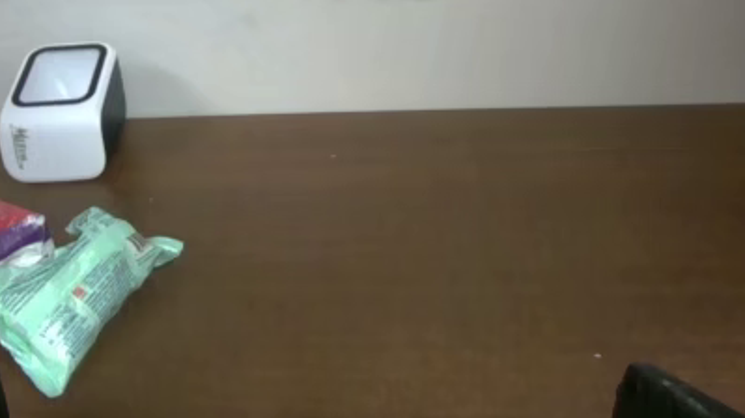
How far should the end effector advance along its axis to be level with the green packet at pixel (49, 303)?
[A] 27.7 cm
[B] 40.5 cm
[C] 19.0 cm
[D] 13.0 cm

C

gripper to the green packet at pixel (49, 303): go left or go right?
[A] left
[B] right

A

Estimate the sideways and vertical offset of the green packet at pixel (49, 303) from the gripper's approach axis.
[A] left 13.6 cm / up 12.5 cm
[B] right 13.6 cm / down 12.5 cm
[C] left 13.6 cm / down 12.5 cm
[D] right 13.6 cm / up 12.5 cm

C

